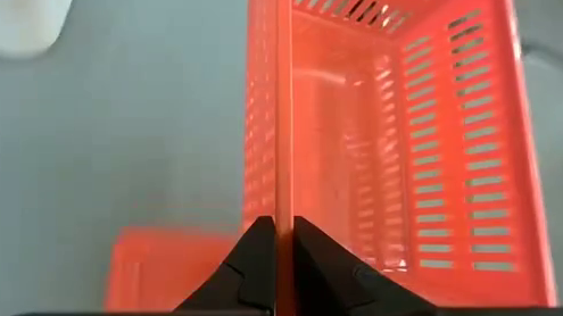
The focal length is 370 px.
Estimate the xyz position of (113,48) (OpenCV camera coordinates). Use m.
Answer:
(-0.108, -0.070, 0.231)

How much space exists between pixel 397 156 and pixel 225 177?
10.9cm

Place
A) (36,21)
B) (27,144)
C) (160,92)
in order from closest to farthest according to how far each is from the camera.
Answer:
(36,21) → (27,144) → (160,92)

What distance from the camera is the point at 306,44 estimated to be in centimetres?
20.2

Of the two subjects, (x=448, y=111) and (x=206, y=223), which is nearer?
(x=448, y=111)

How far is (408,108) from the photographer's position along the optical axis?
0.694 feet

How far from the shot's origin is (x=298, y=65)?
199 mm

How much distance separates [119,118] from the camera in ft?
0.74

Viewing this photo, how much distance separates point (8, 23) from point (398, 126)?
20.4 cm

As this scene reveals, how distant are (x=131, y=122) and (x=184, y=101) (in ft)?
0.12

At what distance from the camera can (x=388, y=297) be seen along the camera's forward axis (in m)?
0.06

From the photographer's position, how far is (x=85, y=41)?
225 millimetres

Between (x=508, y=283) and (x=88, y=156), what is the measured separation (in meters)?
0.23

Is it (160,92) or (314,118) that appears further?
(160,92)

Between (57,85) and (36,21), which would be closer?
(36,21)

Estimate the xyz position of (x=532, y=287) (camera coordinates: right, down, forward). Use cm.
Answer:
(10.4, 5.4, 15.9)

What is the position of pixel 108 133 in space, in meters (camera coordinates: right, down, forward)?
(-0.106, -0.015, 0.220)

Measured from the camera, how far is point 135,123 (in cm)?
22.8

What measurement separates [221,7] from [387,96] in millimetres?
137

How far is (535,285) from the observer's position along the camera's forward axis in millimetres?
159

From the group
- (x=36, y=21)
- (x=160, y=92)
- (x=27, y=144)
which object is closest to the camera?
(x=36, y=21)

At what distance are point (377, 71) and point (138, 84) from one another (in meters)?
0.15

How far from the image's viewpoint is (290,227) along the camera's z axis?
0.10 metres
